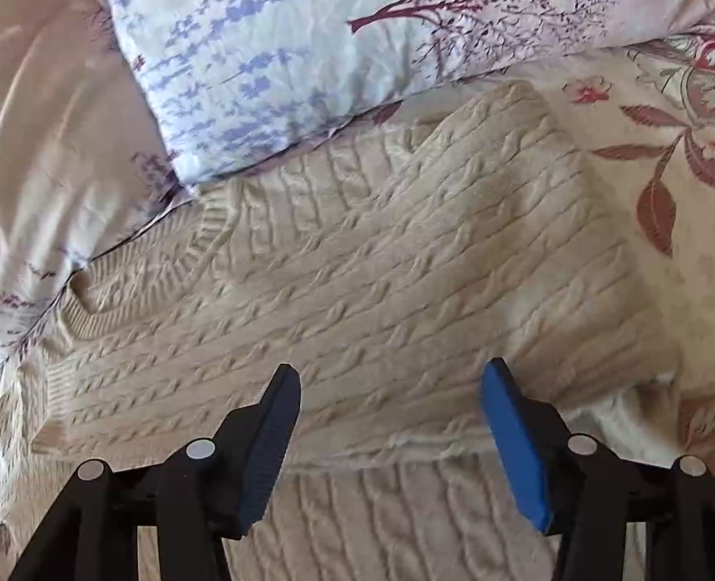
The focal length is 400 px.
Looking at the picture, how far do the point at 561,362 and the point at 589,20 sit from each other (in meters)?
0.167

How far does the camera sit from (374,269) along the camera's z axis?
6.23 inches

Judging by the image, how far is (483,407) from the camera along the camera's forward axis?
0.375 feet

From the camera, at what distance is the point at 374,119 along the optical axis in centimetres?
20.9

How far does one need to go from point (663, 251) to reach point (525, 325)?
0.215 feet

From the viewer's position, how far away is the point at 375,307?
5.94 inches

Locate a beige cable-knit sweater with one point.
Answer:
(392,251)

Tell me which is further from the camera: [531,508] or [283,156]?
[283,156]

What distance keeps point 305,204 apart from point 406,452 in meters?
0.127

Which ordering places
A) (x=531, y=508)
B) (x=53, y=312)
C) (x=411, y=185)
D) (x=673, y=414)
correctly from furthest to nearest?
(x=53, y=312), (x=411, y=185), (x=673, y=414), (x=531, y=508)

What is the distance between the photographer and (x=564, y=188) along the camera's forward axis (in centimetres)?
12.7

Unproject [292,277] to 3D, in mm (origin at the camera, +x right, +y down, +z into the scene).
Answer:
(-29, -6, 177)

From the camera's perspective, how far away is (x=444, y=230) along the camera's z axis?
146 millimetres

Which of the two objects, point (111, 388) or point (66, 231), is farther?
point (66, 231)

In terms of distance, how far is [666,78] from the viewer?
14.2cm

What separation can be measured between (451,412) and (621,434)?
0.055m

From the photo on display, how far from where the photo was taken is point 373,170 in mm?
182

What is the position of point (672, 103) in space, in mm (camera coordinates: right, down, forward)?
(156, -93, 135)
